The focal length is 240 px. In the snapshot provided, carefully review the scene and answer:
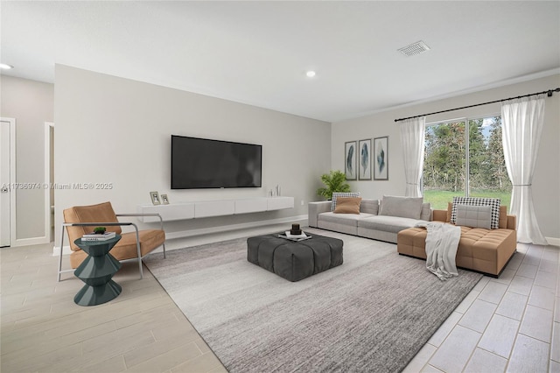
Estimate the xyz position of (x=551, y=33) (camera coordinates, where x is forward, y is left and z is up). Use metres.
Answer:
(2.71, -3.04, 1.71)

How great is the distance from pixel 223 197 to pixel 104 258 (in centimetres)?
278

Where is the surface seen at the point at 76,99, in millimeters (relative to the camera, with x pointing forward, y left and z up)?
(3477, 2921, 1250)

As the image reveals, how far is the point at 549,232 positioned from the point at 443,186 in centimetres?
163

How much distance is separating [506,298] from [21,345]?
3.74 metres

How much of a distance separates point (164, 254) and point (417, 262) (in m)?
3.33

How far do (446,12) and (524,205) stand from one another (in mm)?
3379

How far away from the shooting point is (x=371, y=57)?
10.6 ft

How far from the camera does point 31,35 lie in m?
2.72

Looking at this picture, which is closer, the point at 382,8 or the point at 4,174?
the point at 382,8

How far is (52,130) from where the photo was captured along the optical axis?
4133mm

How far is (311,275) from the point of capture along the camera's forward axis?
8.66ft

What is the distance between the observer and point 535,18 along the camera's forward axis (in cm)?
246

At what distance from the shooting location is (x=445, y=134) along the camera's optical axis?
494 centimetres

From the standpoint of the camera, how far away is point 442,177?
498 centimetres

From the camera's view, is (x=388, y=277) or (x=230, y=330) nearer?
(x=230, y=330)

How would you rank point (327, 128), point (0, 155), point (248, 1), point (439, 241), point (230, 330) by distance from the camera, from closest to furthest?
point (230, 330), point (248, 1), point (439, 241), point (0, 155), point (327, 128)

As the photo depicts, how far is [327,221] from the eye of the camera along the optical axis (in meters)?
4.96

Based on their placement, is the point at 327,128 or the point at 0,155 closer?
the point at 0,155

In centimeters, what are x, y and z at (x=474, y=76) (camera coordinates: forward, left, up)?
(382, -307, 173)

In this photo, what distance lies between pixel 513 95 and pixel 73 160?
6.98m

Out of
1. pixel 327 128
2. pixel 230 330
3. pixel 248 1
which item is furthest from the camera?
pixel 327 128

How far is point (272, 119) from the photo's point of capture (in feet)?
18.7
